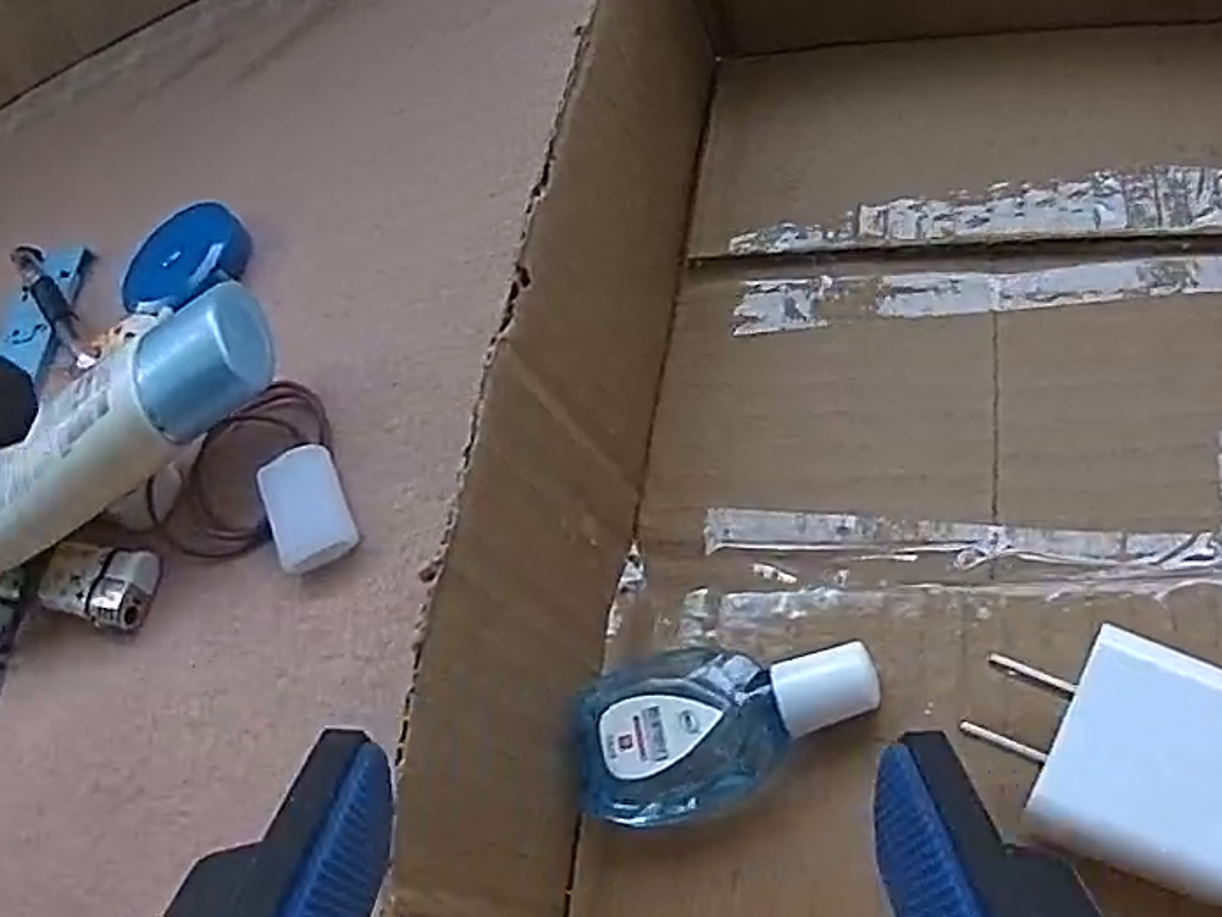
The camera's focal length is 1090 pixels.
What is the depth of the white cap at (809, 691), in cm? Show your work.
Actual size ~ 1.9 cm
Endpoints: (774, 704), (875, 668)
Size in pixels = sqrt((875 - 774)**2 + (704 - 668)**2) = 107 px
Depth = focal length * actual size / size in pixels = 1090 * 1.9 / 107 = 19.4 cm
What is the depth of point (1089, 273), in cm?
22.3
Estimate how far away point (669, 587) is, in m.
0.223
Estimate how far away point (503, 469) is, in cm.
19.0
